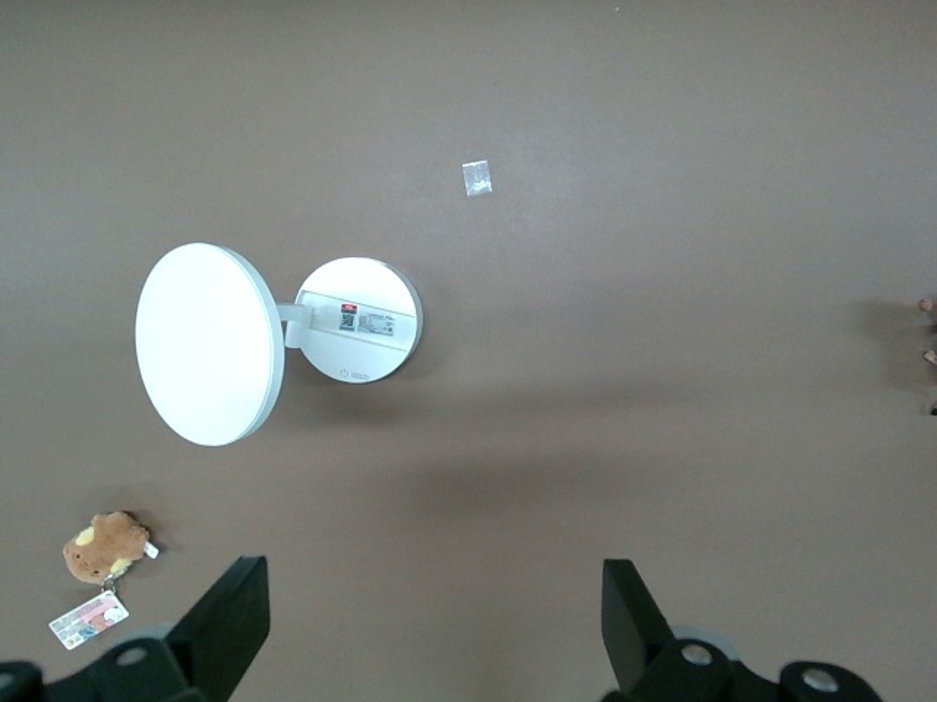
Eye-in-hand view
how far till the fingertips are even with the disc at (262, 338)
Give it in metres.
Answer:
0.148 m.
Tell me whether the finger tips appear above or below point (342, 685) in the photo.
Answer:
Above.
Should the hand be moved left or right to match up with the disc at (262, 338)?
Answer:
Left.
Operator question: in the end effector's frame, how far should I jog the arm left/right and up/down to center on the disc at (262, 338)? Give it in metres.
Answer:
0.104 m to the left / 0.060 m up.
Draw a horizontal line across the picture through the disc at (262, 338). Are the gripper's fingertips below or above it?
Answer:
Below.
